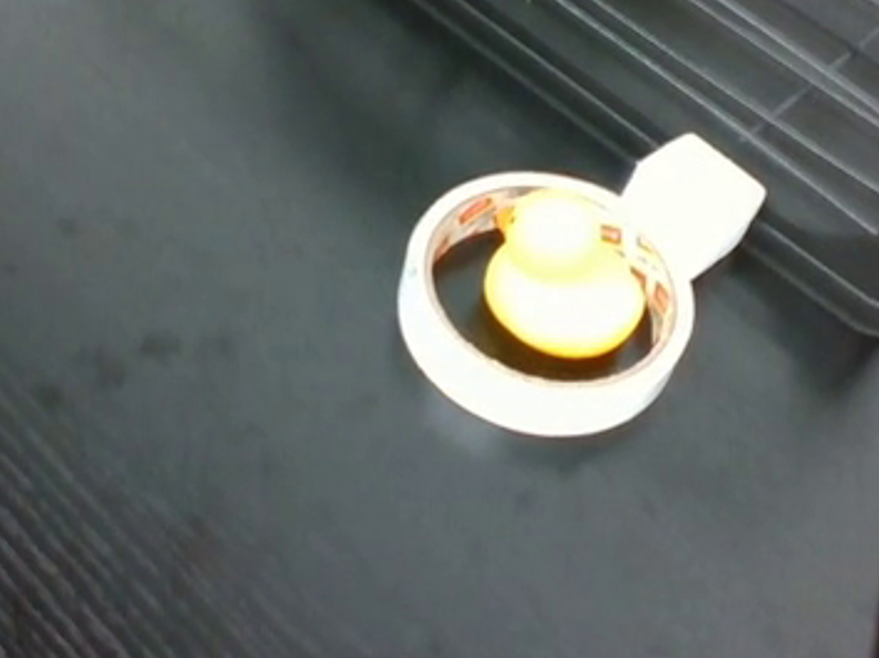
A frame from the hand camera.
Would the yellow duck make it through a 2cm-wide passage?
No
What is the depth value of the yellow duck? Measure in centimetres.
47
